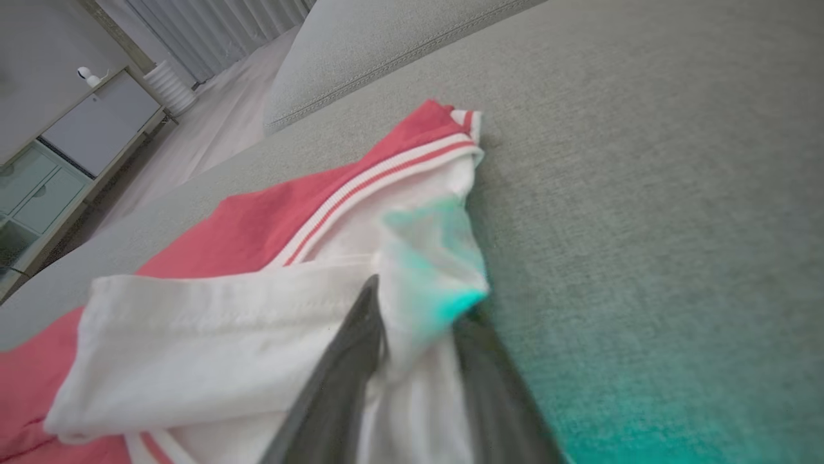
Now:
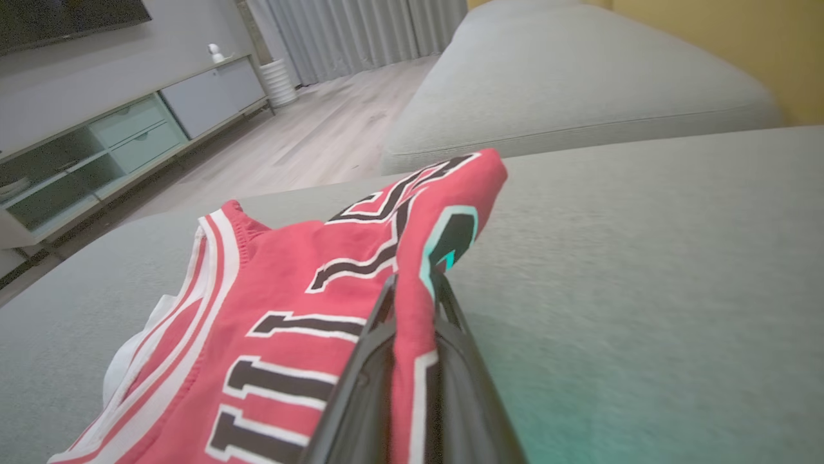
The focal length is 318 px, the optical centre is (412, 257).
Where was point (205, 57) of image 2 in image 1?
[78, 83]
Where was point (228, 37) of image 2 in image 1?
[97, 54]
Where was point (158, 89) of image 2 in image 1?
[38, 135]
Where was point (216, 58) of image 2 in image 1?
[91, 81]
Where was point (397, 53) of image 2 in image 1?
[287, 18]
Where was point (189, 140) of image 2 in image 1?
[94, 179]
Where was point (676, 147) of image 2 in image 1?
[511, 19]
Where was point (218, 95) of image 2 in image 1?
[107, 121]
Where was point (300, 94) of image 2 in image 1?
[199, 93]
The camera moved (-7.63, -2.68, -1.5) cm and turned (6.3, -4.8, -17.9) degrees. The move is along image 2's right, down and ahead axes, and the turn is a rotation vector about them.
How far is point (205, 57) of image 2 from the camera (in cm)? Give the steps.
Same point in image 1: (78, 83)
Lens distortion: too large to triangulate
Estimated depth ~ 242.0 cm
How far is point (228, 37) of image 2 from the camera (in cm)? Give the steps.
Same point in image 1: (97, 54)
Lens distortion: too large to triangulate
Estimated depth ~ 263.6 cm
